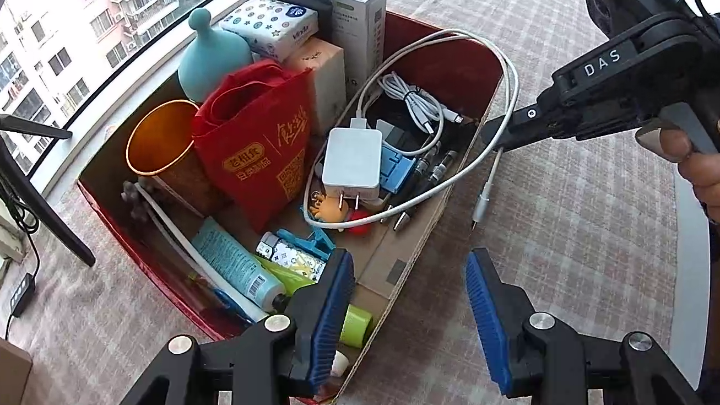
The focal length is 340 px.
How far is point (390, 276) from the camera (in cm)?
24.8
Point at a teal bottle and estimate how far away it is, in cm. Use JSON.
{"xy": [212, 59], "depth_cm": 20.3}
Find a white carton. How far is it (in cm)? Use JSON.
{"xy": [355, 21], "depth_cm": 26.9}
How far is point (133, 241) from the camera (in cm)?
18.1
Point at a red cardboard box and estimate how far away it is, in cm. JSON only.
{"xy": [460, 70], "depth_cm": 31.0}
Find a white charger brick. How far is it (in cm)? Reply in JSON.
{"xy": [351, 158], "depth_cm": 26.0}
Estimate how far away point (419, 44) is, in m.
0.307
